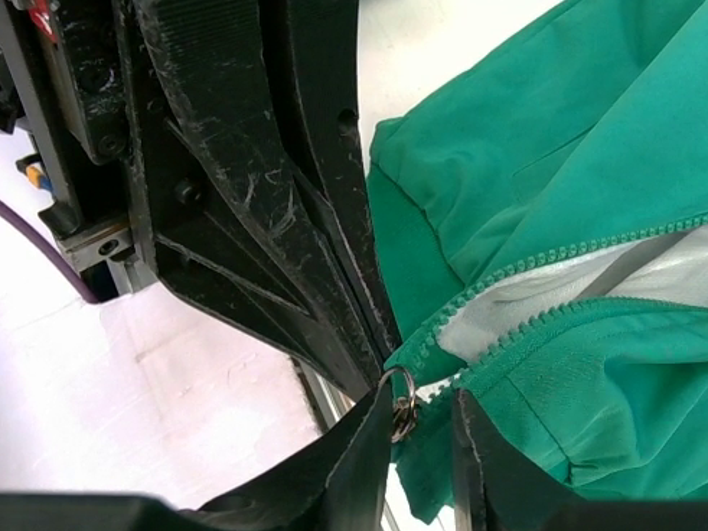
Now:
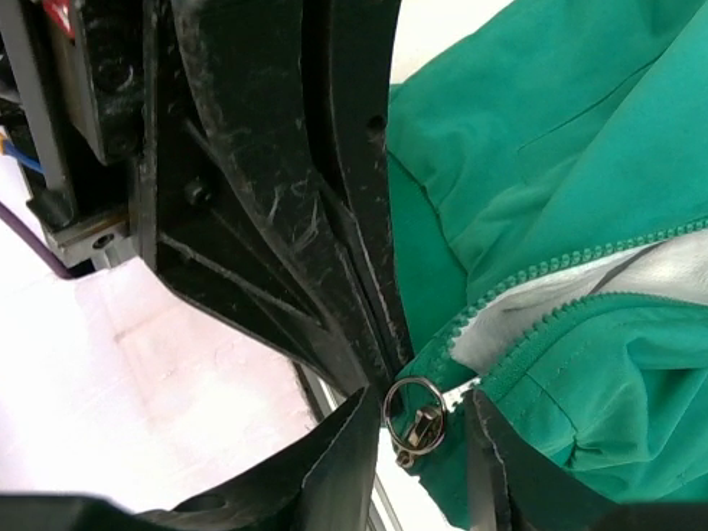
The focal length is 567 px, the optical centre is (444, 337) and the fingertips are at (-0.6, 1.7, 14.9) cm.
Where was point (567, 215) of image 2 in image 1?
[552, 216]
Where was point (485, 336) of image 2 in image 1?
[474, 327]
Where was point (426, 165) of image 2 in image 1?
[425, 189]
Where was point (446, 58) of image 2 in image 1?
[443, 92]
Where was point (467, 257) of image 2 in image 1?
[465, 270]
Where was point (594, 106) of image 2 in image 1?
[584, 132]
